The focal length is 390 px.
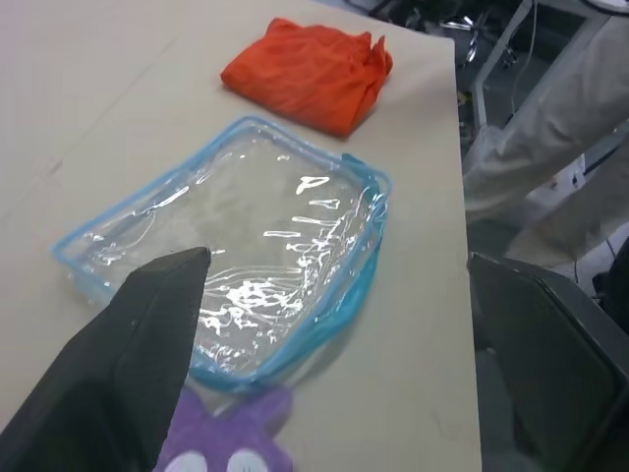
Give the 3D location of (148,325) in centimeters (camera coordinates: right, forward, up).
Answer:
(-2.7, 6.4, -1.5)

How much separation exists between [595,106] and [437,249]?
827 millimetres

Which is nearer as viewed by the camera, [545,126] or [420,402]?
[420,402]

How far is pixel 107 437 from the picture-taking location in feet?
0.19

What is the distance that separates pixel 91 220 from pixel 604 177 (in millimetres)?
1077

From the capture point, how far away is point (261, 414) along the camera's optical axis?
229 millimetres

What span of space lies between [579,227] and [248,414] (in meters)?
1.03

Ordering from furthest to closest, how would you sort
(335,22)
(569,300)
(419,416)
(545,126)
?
1. (545,126)
2. (335,22)
3. (419,416)
4. (569,300)

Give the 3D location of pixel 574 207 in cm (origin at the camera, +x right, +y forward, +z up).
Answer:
(65.3, 96.5, 7.4)

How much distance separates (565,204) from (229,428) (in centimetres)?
105.2

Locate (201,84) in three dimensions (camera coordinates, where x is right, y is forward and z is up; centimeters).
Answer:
(-12.5, 42.8, 17.1)

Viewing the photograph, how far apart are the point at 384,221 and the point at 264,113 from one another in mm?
183

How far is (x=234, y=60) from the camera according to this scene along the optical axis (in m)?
0.44

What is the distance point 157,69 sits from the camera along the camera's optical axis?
1.431 feet

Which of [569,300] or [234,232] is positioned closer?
[569,300]

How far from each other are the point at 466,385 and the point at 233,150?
0.28m

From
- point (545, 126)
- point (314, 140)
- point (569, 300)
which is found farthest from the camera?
point (545, 126)

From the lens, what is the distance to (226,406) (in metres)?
0.23

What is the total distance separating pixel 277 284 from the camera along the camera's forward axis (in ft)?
0.92

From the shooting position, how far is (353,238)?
315mm

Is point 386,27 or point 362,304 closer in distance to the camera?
point 362,304

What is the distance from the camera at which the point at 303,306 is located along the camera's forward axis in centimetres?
27.3

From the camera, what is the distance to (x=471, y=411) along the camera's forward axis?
0.819 feet
